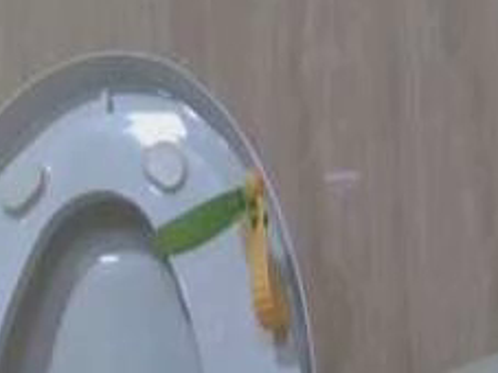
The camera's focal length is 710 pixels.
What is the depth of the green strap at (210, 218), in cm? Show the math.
Physical size ≈ 8.2 cm
Endpoints: (157, 249), (244, 199)
Size in the image = √((244 - 157)² + (249 - 199)²) = 100 px
Distance = focal length · physical size / size in the image = 710 · 8.2 / 100 = 58.2 cm
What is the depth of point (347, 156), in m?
0.902
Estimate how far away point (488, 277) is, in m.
0.890
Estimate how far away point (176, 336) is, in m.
0.636
